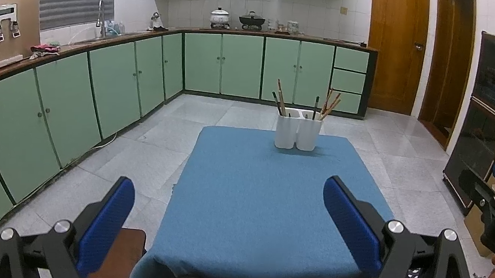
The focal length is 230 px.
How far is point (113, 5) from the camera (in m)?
2.01
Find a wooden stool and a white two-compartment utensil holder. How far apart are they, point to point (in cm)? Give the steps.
Wooden stool: pixel (127, 249), depth ≈ 62.4 cm
White two-compartment utensil holder: pixel (287, 128), depth ≈ 73.3 cm
Gap across the image ≈ 67.2 cm
Depth gap = 73.3 − 62.4 = 10.9 cm
Straight-line distance = √(gap across the image² + depth gap²) = √(67.2² + 10.9²) = 68.1 cm
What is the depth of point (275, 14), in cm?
262.1
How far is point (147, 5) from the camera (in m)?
2.53
